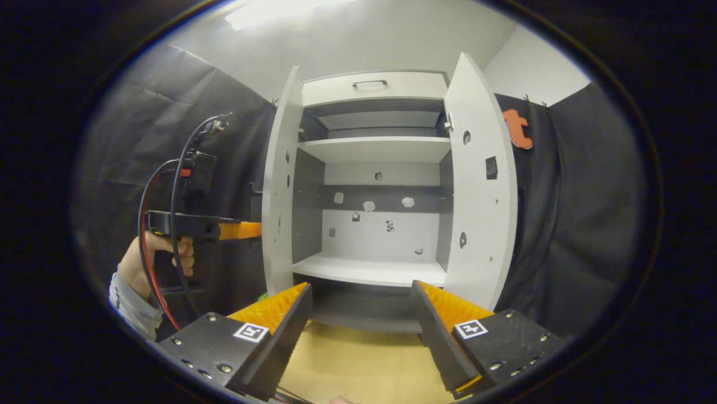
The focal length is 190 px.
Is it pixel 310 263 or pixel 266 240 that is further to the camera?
pixel 310 263

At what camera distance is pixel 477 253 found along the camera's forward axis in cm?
26.3

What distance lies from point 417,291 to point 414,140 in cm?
44.0

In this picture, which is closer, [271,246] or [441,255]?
[271,246]

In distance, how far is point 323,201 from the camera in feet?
2.33

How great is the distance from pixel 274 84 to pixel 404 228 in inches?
51.05

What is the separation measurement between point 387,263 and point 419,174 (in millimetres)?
388

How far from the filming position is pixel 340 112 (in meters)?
0.57

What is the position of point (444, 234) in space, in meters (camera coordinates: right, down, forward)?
(0.278, 0.116, 0.546)

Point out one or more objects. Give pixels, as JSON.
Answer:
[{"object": "worktop", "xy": [359, 366]}]

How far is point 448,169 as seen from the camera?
523 millimetres

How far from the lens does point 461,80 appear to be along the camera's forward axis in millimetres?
275

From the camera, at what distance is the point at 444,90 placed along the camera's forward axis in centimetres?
44.1

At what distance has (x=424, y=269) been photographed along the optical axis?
549 millimetres

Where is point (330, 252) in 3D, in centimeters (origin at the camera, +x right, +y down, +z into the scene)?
(-11.1, 22.6, 70.4)

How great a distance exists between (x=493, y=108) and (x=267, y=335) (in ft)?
1.18

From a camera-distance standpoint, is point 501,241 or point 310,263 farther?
point 310,263

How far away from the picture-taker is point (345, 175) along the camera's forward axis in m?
0.69
